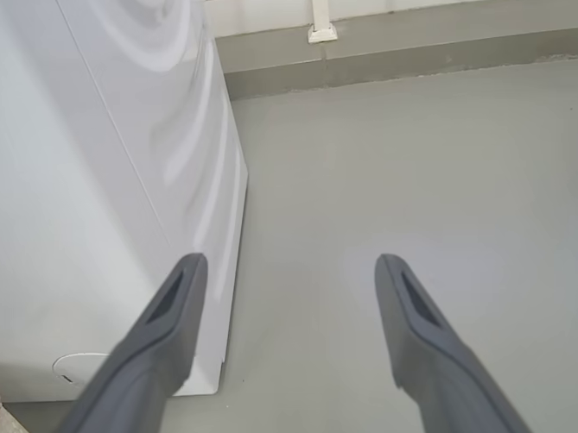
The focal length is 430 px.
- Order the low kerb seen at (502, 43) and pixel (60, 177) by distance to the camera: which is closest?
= pixel (60, 177)
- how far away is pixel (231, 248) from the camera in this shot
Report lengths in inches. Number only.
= 23.8
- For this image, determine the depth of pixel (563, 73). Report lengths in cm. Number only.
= 90.2
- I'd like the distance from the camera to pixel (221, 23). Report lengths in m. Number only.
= 1.058
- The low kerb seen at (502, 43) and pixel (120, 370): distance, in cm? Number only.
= 107.8
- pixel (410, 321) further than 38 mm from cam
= Yes.
